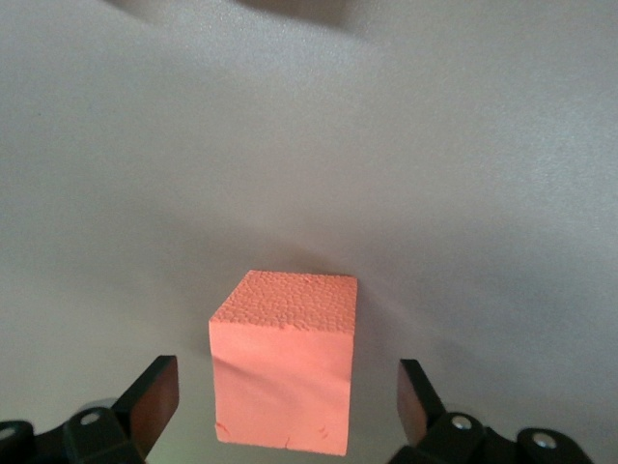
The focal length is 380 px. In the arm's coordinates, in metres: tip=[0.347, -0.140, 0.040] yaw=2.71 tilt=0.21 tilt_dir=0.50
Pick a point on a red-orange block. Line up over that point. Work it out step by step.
Red-orange block: at (282, 371)
Where the gripper would land: (288, 377)
Offset right in the image ≈ 0.000 m
Offset up in the image ≈ 0.010 m
Image right, in the arm's axes = (cos(yaw), sin(yaw)) = (cos(2.71), sin(2.71)) = (-0.908, 0.418)
Image up, in the arm's axes = (-sin(yaw), cos(yaw)) = (-0.418, -0.908)
Move = offset right × image right + offset up × image up = 0.000 × (-0.908, 0.418) + 0.010 × (-0.418, -0.908) = (-0.004, -0.009) m
New position = tip + move = (0.347, -0.140) + (-0.004, -0.009) = (0.343, -0.149) m
Length of the move = √((-0.004)² + (-0.009)²) = 0.010 m
Lined up to begin with (within 0.02 m)? 0.010 < 0.02, so yes
